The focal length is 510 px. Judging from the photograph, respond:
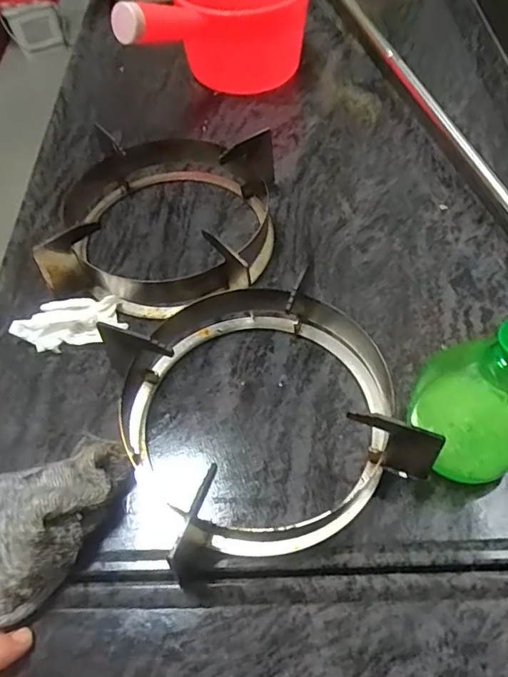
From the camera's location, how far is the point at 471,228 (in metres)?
0.506

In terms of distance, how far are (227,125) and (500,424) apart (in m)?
0.466

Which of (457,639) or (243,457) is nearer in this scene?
(457,639)

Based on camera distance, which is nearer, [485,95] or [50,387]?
[50,387]

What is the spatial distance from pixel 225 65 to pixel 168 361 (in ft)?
1.368

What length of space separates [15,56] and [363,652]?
2717mm

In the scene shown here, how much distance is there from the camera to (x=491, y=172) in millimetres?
548

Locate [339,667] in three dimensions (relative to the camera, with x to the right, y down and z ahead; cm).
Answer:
(5.2, 20.1, 30.9)

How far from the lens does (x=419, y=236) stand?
50.4 centimetres

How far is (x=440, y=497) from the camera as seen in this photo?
36.3 cm

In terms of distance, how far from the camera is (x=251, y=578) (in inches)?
13.17

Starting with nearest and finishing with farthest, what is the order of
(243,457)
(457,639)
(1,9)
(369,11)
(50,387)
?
(457,639)
(243,457)
(50,387)
(369,11)
(1,9)

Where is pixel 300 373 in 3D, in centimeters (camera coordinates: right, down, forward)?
(3.9, 3.0, 42.3)

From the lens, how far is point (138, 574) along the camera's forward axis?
0.340 m

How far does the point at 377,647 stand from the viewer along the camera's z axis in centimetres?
31.4

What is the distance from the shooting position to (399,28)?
0.731 metres

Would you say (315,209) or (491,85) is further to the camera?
(491,85)

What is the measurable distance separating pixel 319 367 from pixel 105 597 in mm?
231

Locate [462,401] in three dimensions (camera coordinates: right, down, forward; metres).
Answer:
(0.158, 0.048, 0.383)

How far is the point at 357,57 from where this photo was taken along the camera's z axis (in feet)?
2.267

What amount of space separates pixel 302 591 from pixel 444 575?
93 millimetres

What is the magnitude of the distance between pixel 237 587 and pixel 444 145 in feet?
1.653

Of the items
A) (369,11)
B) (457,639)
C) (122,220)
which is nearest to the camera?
(457,639)
